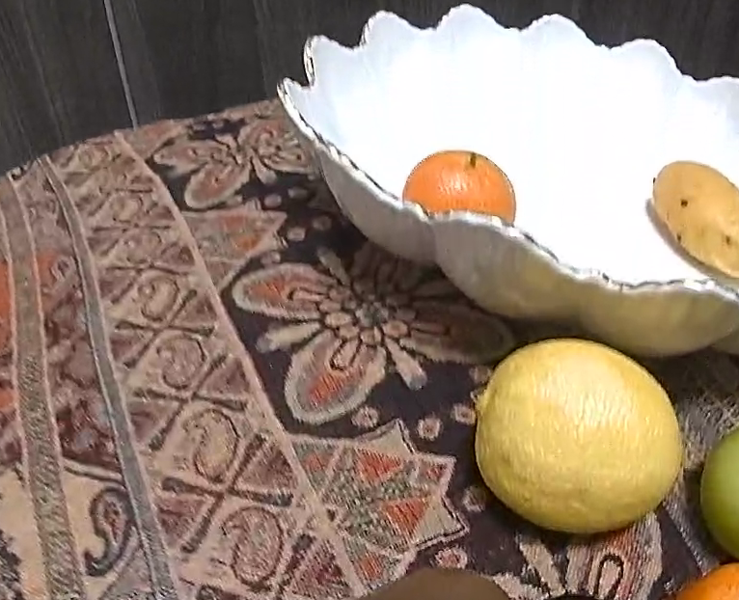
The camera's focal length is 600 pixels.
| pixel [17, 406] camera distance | 20.0 cm. |
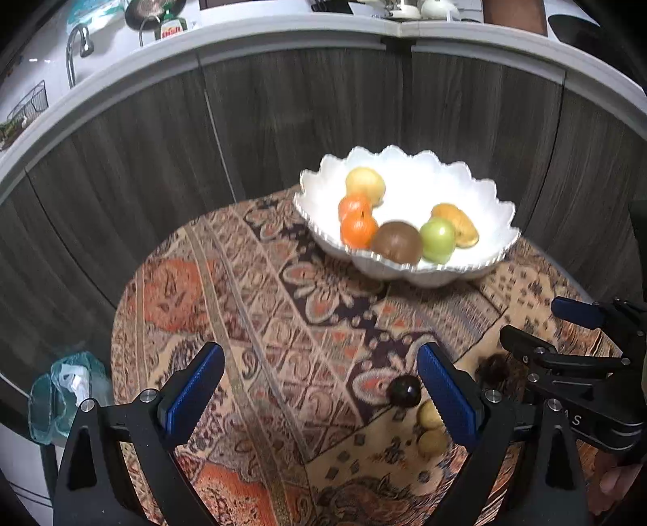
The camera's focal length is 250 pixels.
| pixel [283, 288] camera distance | 27.6 cm. |
